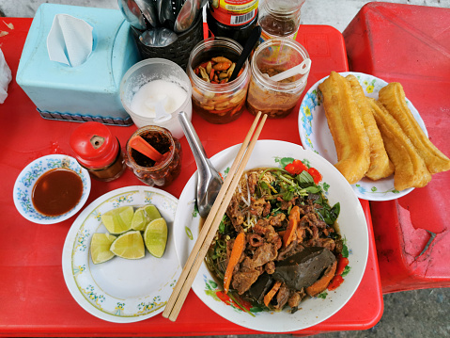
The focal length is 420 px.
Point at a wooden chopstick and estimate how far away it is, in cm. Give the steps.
Pixel: (211, 223)
Edge pixels: (168, 317), (260, 114)
Size in pixels = sqrt((260 - 168)**2 + (317 - 114)**2) = 223 px
True size ~ 22.4 cm
Distance = focal length * true size / size in pixels = 420 * 22.4 / 223 = 42.2 cm
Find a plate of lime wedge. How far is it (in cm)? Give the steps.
Pixel: (123, 254)
Edge pixels: (105, 319), (142, 185)
Size in pixels = sqrt((142 - 105)**2 + (319 - 185)**2) = 139 px
True size ~ 15.9 cm
Distance = focal length * true size / size in pixels = 420 * 15.9 / 139 = 48.0 cm
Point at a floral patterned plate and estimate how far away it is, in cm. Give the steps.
Pixel: (307, 306)
Edge pixels: (181, 263), (365, 223)
Size in pixels = sqrt((365 - 181)**2 + (263 - 223)**2) = 188 px
True size ~ 19.4 cm
Distance = focal length * true size / size in pixels = 420 * 19.4 / 188 = 43.3 cm
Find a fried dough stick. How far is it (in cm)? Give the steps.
Pixel: (346, 128)
Edge pixels: (332, 72), (359, 180)
Size in pixels = sqrt((359 - 332)**2 + (180 - 72)**2) = 111 px
True size ~ 13.6 cm
Distance = focal length * true size / size in pixels = 420 * 13.6 / 111 = 51.5 cm
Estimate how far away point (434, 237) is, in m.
0.54
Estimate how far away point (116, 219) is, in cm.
49.3
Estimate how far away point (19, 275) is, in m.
0.49
